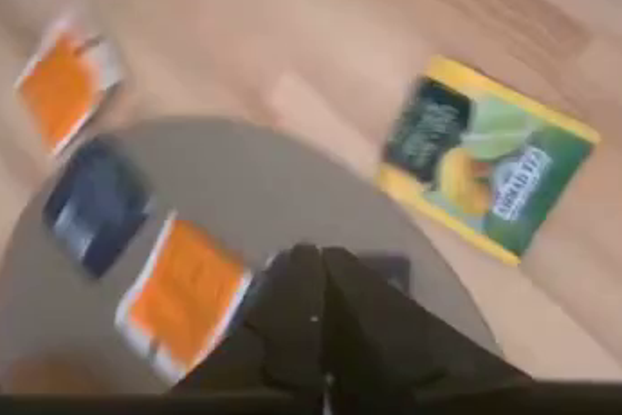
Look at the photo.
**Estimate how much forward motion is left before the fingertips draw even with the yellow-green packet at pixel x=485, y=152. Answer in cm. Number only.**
14.1

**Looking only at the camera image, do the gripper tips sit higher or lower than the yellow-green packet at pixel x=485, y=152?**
lower

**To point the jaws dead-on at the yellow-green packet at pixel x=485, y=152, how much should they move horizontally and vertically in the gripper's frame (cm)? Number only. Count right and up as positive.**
(8.3, -2.4)

